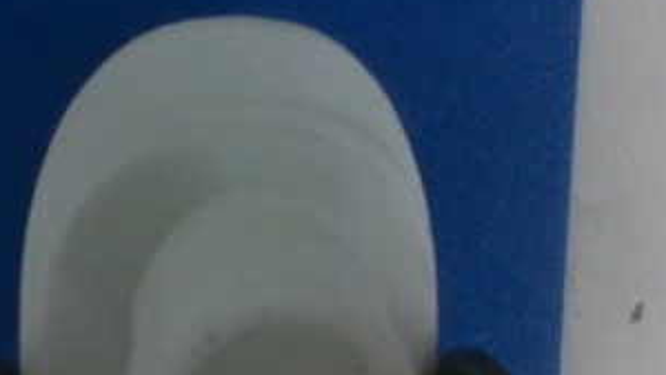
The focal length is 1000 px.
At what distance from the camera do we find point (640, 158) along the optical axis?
0.158m

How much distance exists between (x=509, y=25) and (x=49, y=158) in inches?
2.67

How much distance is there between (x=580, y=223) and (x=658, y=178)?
13mm

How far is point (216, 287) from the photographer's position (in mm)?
121

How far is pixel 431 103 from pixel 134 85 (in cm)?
4.3

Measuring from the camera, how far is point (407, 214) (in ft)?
0.484

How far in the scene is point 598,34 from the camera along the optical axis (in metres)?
0.152

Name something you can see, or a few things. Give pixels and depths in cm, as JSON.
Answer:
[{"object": "shoe", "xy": [225, 236], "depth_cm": 12.5}]

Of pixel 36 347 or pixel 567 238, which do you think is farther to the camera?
pixel 567 238

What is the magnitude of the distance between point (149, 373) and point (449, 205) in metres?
0.054

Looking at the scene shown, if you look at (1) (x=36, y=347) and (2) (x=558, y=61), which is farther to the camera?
(2) (x=558, y=61)

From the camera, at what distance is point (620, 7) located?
152mm

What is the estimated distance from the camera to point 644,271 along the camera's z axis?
163mm

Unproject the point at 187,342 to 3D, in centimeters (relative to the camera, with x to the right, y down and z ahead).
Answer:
(-1.7, 1.8, 11.7)

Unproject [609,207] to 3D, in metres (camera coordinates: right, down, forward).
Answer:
(0.041, 0.003, 0.159)

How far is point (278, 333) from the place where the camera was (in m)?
0.118

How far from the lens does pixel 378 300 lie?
0.136 meters
